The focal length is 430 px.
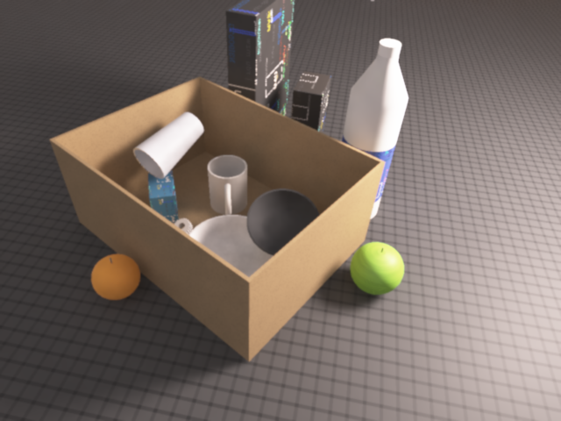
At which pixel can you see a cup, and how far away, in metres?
(168, 145), 0.708 metres

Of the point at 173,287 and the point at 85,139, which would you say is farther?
the point at 85,139

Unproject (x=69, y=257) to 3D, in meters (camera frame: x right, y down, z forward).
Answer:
(-0.340, 0.076, 0.688)

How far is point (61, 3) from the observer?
5.136ft

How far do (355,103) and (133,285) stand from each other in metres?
0.42

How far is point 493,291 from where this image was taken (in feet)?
2.23

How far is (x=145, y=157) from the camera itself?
74.3 centimetres

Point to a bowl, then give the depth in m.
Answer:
[279,218], 0.699 m

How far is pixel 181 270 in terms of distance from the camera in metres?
0.56

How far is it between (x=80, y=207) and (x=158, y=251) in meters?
0.21

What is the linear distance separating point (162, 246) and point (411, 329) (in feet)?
1.22

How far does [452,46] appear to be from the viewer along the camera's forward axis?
1.45 metres

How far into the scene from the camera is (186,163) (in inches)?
34.80

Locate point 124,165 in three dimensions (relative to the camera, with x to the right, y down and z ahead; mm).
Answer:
(-278, -81, 762)

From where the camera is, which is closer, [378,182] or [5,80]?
[378,182]

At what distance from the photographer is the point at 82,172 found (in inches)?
24.13

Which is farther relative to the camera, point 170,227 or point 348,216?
point 348,216

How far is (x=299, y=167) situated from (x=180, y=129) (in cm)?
21.5

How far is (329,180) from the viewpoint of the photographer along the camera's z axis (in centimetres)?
72.3

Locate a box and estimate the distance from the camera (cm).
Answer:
(260, 51), 75.5 cm

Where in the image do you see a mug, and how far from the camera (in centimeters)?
[228,184], 72.5 centimeters
